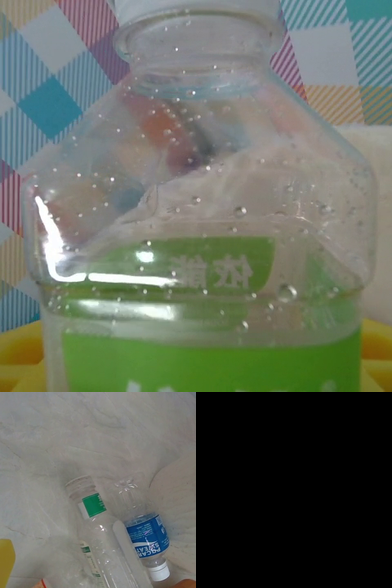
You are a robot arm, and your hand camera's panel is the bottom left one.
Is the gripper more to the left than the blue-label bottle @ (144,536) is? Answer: yes
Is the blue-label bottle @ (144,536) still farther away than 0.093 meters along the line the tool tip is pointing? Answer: yes
